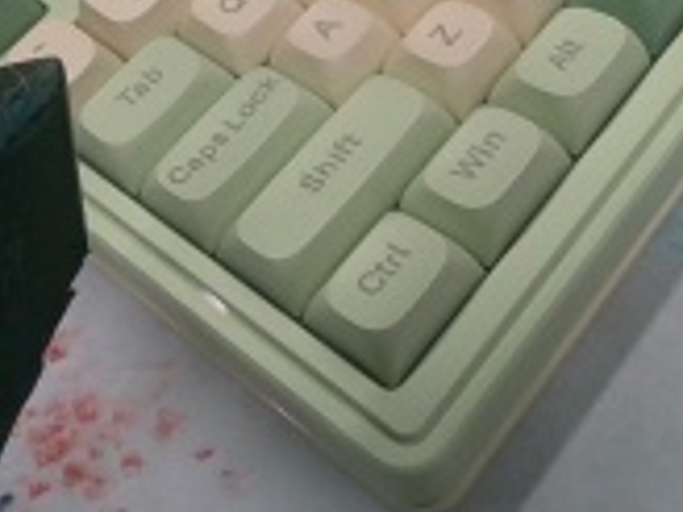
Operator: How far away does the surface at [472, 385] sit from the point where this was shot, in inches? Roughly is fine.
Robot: Estimated at 5 inches.
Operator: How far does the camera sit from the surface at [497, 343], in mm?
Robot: Around 133 millimetres.
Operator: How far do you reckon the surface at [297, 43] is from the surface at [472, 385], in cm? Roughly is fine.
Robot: It's about 6 centimetres.
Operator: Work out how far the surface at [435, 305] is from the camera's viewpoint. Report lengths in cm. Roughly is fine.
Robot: Maybe 13 centimetres.
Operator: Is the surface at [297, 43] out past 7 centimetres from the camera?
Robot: Yes.
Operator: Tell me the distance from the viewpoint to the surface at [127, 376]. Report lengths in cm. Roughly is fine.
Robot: The camera is 17 centimetres from the surface at [127, 376].
